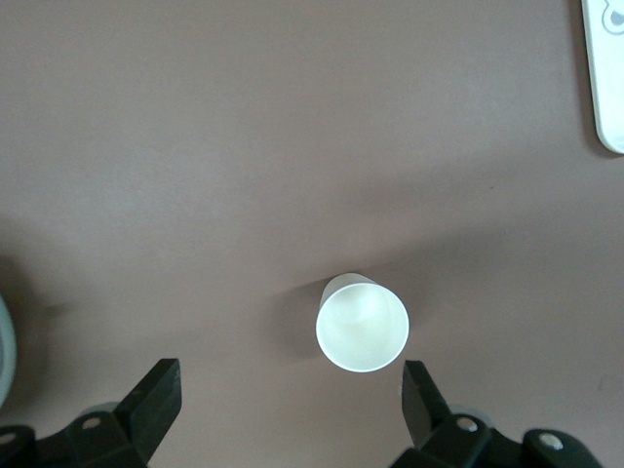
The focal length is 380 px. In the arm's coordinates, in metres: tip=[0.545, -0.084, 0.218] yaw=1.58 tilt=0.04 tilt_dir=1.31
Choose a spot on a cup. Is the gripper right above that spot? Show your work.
Cup: pixel (363, 322)
Where the gripper would land: (296, 277)
Offset right in the picture: about 0.068 m
Offset up in the picture: about -0.047 m
Picture right, in the arm's axes = (cos(yaw), sin(yaw)) = (cos(1.58), sin(1.58)) = (-0.009, 1.000)
Picture up, in the arm's axes = (-sin(yaw), cos(yaw)) = (-1.000, -0.009)
Move = offset right * picture right + offset up * picture up = 0.068 * (-0.009, 1.000) + (-0.047) * (-1.000, -0.009) = (0.046, 0.068) m
Goal = tip + move = (0.545, -0.084) + (0.046, 0.068) = (0.591, -0.016) m
Distance to move = sqrt(0.046^2 + 0.068^2) = 0.082 m
Lined up (within 0.02 m)? 0.082 >= 0.02, so no
